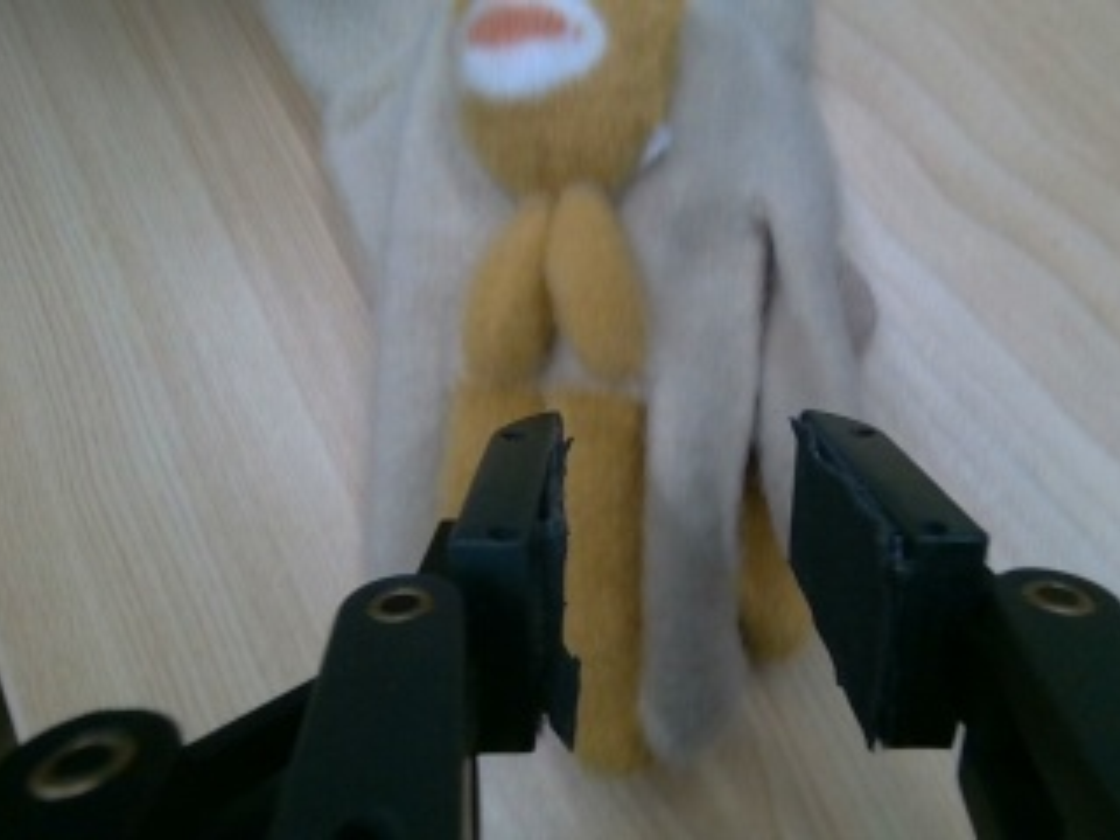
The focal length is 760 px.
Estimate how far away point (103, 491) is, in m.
0.166
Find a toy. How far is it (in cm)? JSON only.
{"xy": [575, 155], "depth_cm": 13.5}
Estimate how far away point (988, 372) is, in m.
0.156
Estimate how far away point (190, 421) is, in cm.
16.9
